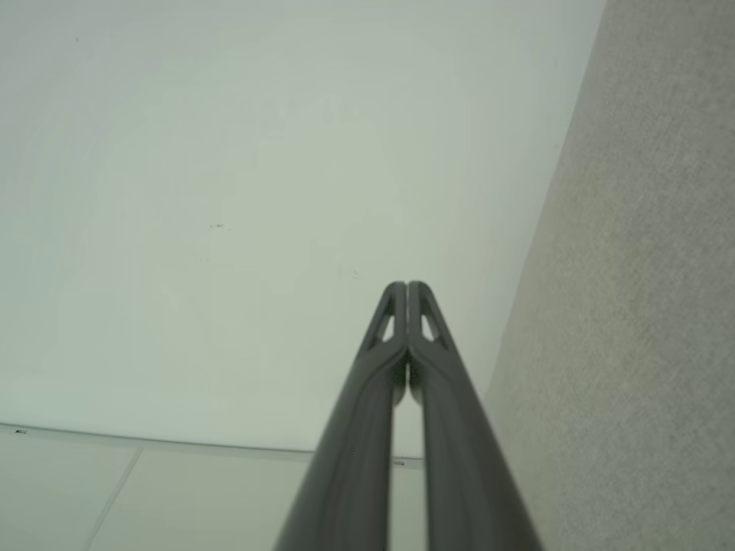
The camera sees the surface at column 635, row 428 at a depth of 19.3 cm.
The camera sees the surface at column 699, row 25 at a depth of 15.9 cm.
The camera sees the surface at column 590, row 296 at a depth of 25.0 cm.
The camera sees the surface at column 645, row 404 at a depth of 18.5 cm.
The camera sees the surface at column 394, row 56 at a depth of 44.5 cm.
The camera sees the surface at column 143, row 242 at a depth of 58.5 cm.
